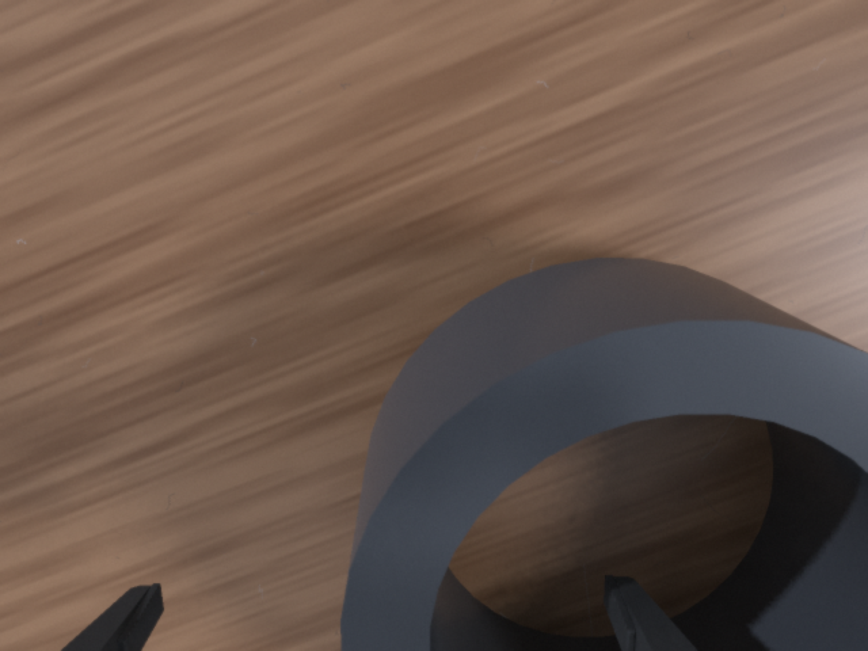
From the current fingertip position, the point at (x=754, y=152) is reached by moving 2.8 inches to the right, 3.0 inches up and 1.1 inches forward.
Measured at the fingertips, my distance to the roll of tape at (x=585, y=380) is 2.3 inches.
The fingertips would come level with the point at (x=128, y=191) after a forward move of 1.0 inches.
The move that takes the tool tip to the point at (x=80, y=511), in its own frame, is 2.7 inches to the left, 0.0 inches up and 1.1 inches forward.
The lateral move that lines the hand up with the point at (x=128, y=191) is 1.9 inches to the left.
